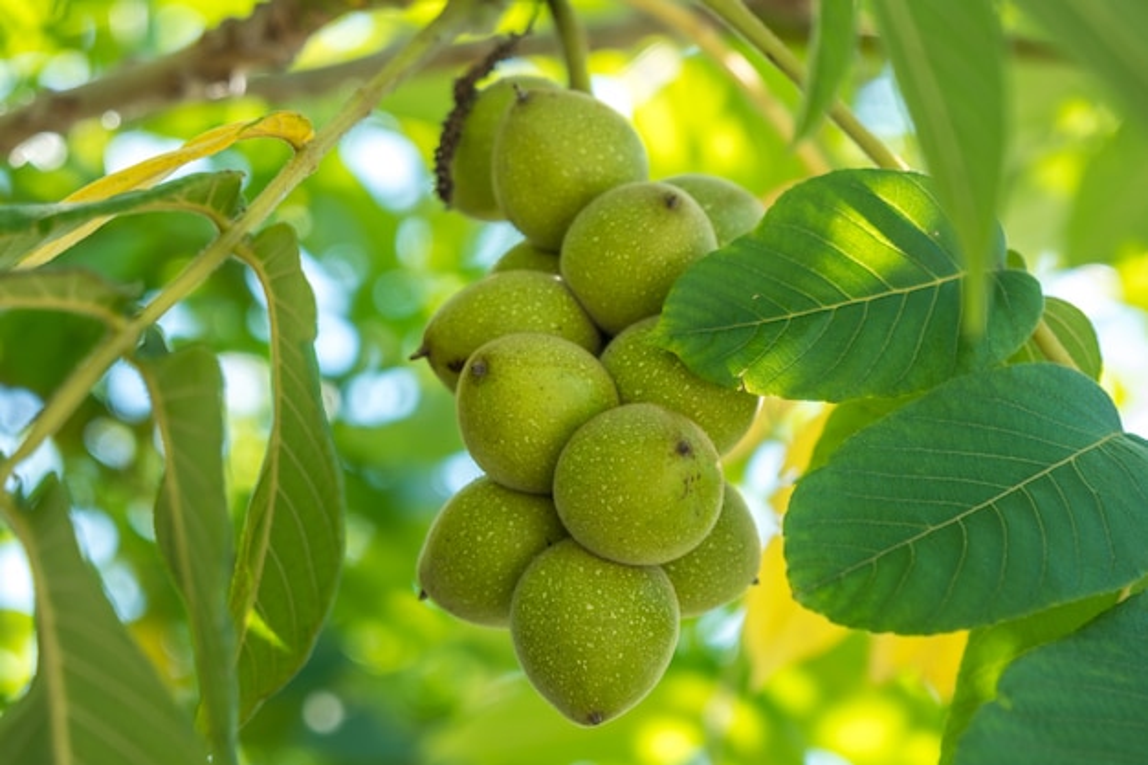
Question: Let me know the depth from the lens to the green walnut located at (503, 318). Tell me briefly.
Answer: 22.2 inches or so.

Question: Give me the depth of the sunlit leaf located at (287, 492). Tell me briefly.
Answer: I'd say 21.5 inches.

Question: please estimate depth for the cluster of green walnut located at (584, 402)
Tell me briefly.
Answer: Looks like 21.3 inches.

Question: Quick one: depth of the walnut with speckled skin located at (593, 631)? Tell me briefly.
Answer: Depth: 20.6 inches.

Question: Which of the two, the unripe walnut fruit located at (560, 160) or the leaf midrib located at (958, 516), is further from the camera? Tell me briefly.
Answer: Looks like the unripe walnut fruit.

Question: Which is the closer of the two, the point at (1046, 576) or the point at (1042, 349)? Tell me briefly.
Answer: The point at (1046, 576).

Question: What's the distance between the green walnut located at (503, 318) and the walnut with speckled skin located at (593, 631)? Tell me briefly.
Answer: Somewhere around 3.6 inches.

